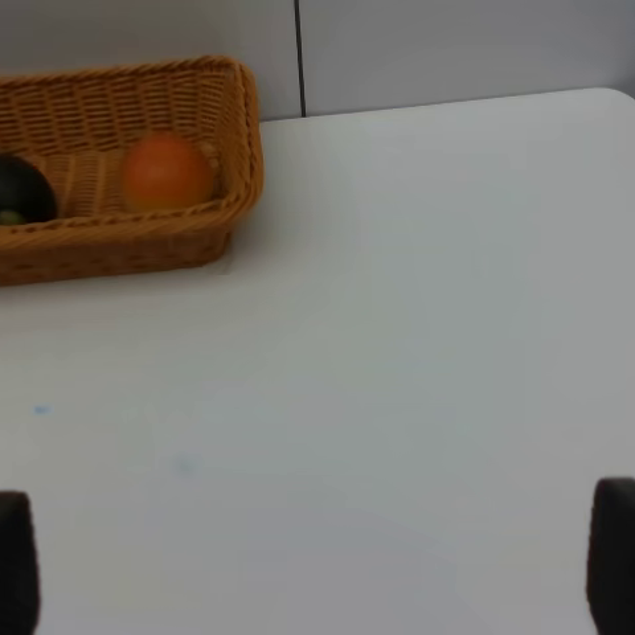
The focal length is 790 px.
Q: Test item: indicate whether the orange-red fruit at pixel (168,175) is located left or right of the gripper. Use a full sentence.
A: Horizontally, the orange-red fruit at pixel (168,175) is offset from the gripper to the left.
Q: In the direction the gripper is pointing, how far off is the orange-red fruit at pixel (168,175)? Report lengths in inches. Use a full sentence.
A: Along where the gripper points, the separation between its tips and the orange-red fruit at pixel (168,175) is 17.3 in.
